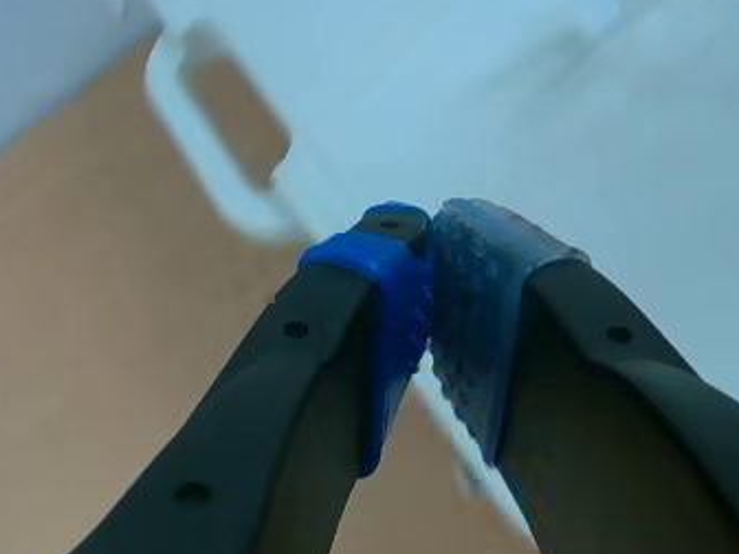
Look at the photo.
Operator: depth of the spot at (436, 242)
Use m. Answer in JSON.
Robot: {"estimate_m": 0.126}
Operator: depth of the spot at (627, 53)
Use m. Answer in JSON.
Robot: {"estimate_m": 0.333}
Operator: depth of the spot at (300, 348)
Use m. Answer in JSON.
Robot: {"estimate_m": 0.091}
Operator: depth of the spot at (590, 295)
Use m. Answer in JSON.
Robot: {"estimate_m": 0.100}
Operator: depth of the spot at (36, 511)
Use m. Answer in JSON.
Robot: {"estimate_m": 0.611}
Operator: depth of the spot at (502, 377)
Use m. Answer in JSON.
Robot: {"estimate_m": 0.110}
